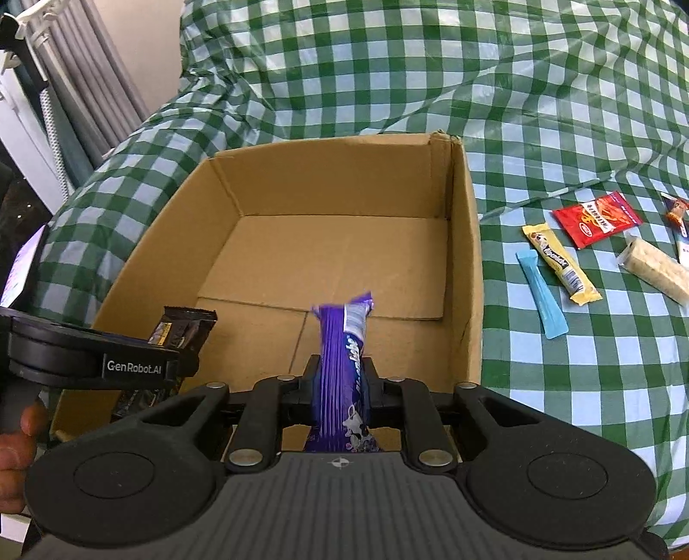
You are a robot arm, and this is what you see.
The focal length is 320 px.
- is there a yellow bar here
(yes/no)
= Yes.
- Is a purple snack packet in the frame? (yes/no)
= Yes.
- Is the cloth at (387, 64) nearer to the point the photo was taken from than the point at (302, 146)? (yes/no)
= No.
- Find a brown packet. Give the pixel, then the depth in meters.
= (183, 329), 0.21 metres
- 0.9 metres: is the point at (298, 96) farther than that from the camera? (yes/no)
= No.
